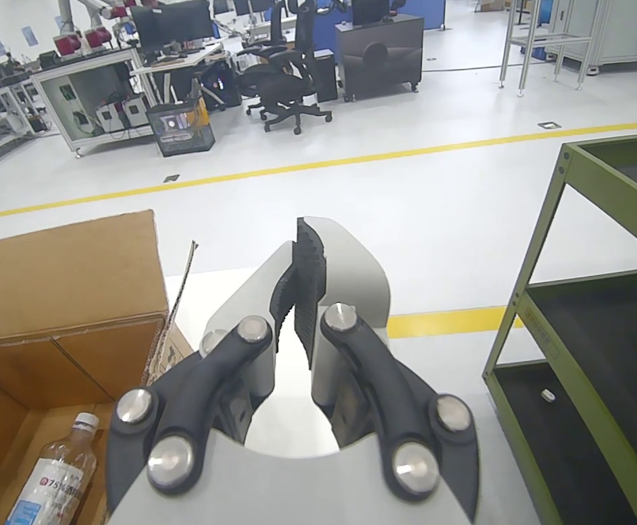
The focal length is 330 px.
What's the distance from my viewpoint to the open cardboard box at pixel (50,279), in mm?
about 352 mm
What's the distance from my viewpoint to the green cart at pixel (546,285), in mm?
about 688 mm
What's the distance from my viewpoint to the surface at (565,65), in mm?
about 3166 mm
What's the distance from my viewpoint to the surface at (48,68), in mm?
about 2688 mm
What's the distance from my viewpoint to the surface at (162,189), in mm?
about 2345 mm
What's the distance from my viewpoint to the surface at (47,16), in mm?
about 4155 mm
